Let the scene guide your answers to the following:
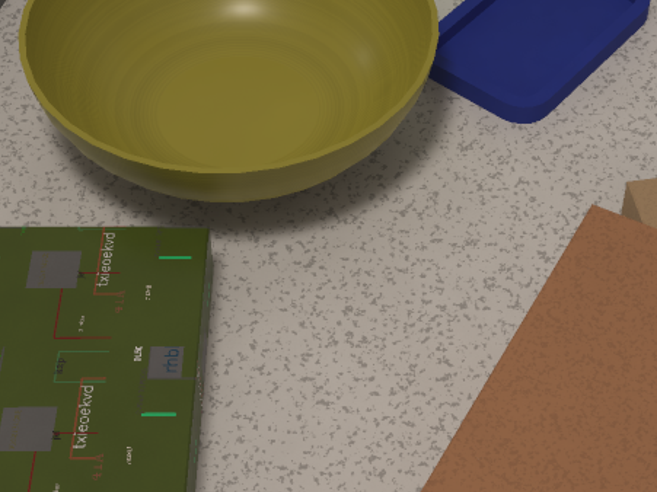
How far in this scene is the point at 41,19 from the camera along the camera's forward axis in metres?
0.74

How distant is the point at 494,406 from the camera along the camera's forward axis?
541 millimetres

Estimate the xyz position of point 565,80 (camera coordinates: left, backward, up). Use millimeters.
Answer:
(-115, -765, 80)

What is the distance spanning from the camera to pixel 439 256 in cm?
70.8

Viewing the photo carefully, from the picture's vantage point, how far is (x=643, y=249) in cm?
58.6

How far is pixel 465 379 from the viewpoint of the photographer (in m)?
0.66

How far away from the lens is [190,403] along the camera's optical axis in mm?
624

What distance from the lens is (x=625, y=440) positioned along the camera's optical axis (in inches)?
20.91

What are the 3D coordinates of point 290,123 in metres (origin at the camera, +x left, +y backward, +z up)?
(0.018, -0.759, 0.058)

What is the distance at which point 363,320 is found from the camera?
0.69m

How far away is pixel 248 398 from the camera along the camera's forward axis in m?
0.66

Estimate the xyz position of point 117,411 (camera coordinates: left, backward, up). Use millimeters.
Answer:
(81, -622, -63)
